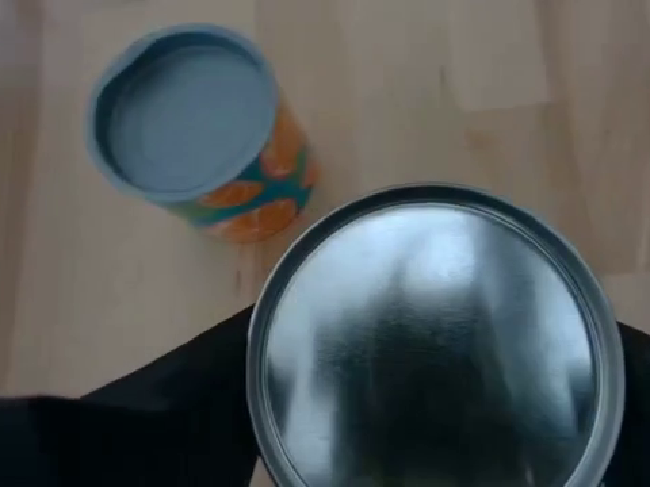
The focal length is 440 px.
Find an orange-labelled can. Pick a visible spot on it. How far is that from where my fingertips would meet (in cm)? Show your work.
Where the fingertips would meet: pixel (426, 324), depth ≈ 11.0 cm
Orange-labelled can: pixel (201, 135), depth ≈ 14.9 cm
Forward = object depth - fingertip depth = 14.9 - 11.0 = 3.9 cm
Right of the fingertips ≈ -7.3 cm
Down from the fingertips ≈ -5.7 cm
Total distance = √(forward² + right² + down²) = √(3.9² + (-7.3)² + (-5.7)²) = 10.0 cm
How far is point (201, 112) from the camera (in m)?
0.15
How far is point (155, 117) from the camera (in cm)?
15.2
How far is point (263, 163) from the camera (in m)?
0.15
